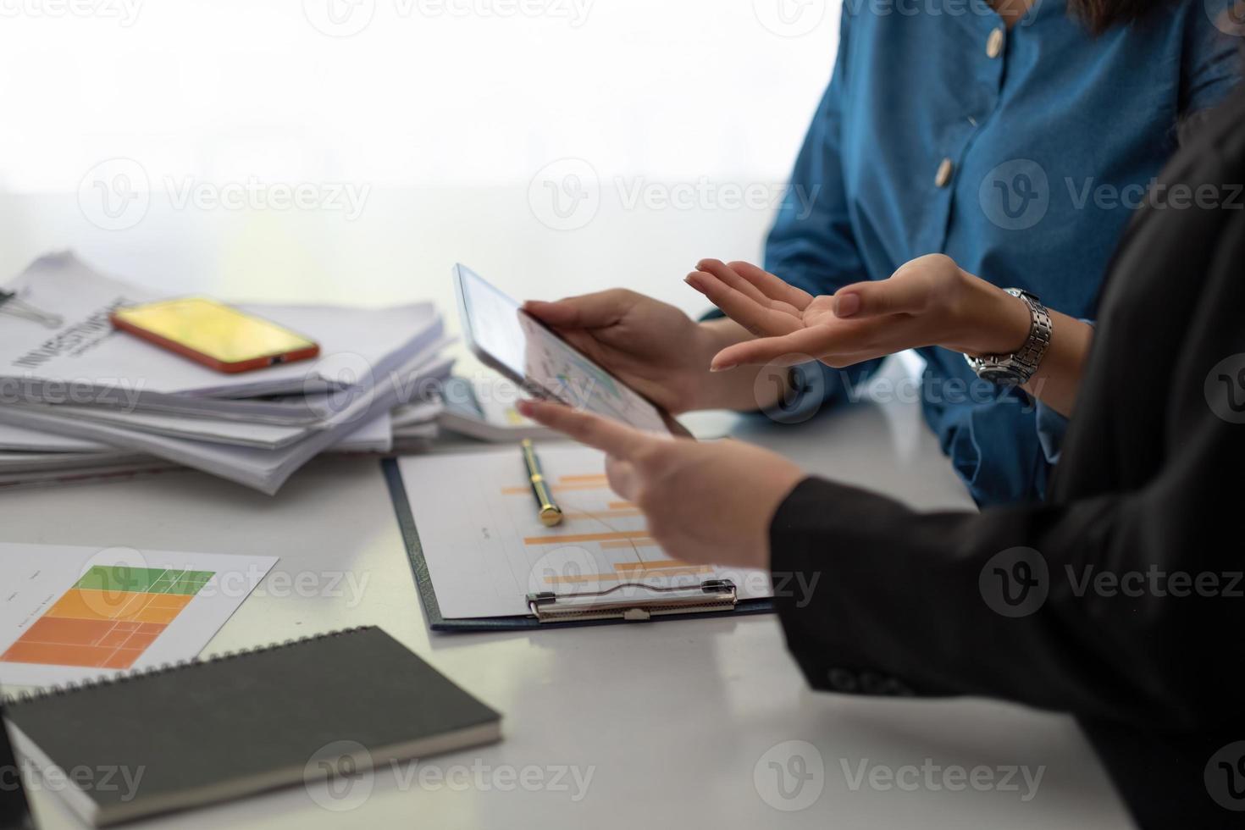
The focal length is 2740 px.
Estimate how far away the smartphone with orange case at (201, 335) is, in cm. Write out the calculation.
Edge pixels: (109, 316), (320, 349)
True size ~ 14.9 cm
Size in the image = sqrt((320 - 109)**2 + (349 - 316)**2) = 214 px
Depth = focal length * true size / size in the image = 2740 * 14.9 / 214 = 190.8 cm
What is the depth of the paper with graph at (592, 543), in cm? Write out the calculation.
Edge pixels: (434, 597), (764, 573)
True size ~ 20.9 cm
Size in the image = sqrt((764 - 434)**2 + (597 - 573)**2) = 331 px
Depth = focal length * true size / size in the image = 2740 * 20.9 / 331 = 173.0 cm
